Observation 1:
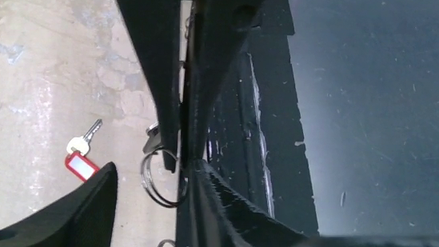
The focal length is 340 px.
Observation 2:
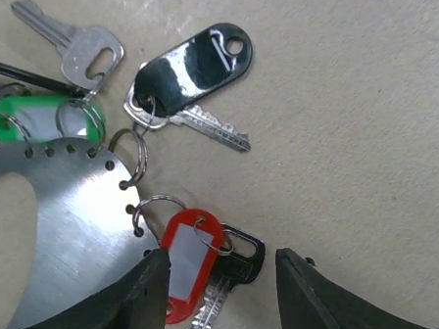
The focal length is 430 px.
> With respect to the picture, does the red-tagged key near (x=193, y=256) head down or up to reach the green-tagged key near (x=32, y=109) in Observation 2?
up
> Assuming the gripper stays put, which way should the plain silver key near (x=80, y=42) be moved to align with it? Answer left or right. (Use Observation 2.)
right
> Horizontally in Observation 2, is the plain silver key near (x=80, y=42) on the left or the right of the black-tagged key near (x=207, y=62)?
left
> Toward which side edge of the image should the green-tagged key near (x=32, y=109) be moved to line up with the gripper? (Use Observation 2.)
right
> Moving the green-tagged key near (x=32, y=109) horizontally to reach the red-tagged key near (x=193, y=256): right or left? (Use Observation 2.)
right
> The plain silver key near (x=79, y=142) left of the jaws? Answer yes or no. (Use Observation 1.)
Yes.
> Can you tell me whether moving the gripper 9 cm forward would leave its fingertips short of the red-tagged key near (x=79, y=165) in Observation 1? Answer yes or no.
Yes.
